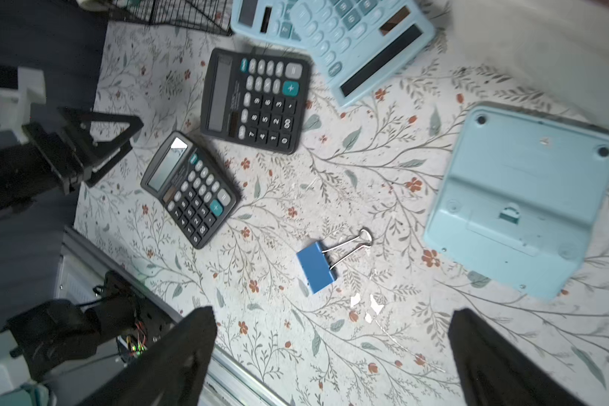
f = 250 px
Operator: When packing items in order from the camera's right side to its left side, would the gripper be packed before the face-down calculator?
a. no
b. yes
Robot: a
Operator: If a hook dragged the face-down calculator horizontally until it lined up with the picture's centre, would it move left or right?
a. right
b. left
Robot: b
